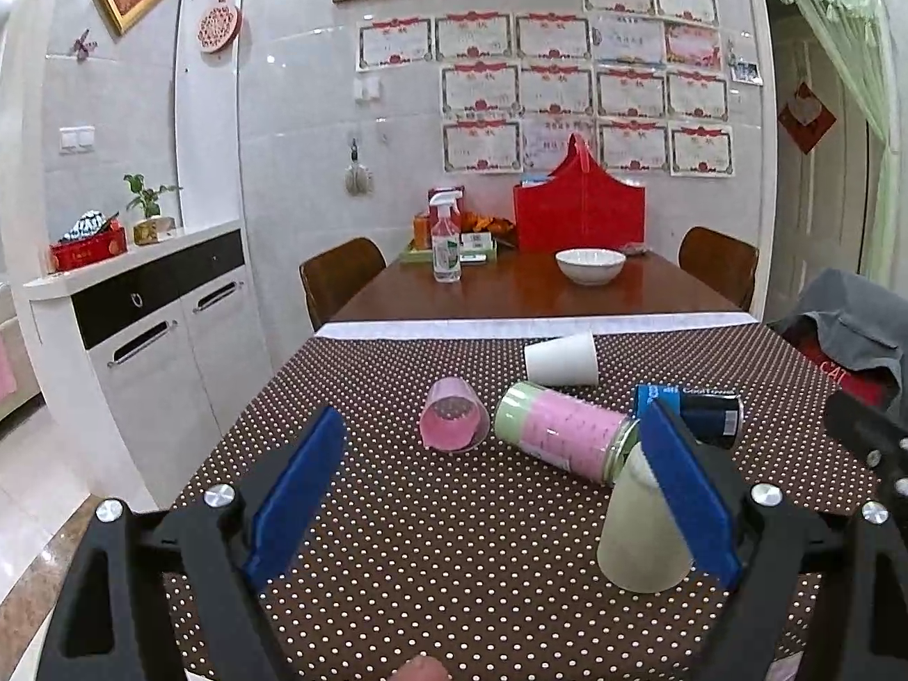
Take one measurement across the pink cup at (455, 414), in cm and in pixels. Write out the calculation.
Real size ≈ 6.7 cm
Edges: (421, 414), (488, 414)
Size in pixels = 488 - 421 = 67 px
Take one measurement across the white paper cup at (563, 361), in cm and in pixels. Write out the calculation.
Real size ≈ 8.9 cm
Edges: (526, 366), (596, 358)
Size in pixels = √((596 - 526)² + (366 - 358)²) = 70 px
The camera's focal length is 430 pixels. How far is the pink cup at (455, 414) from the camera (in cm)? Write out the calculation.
Distance = focal length × real size / size in pixels = 430 × 6.7 / 67 = 43.0 cm
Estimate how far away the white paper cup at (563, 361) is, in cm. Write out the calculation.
Distance = focal length × real size / size in pixels = 430 × 8.9 / 70 = 54.7 cm
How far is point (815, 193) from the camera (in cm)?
189.5
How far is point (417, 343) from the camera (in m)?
0.70
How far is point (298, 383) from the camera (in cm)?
56.5
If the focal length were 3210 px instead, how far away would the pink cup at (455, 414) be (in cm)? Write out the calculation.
Distance = focal length × real size / size in pixels = 3210 × 6.7 / 67 = 321.0 cm
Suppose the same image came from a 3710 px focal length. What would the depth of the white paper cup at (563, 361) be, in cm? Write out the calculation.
Distance = focal length × real size / size in pixels = 3710 × 8.9 / 70 = 471.7 cm
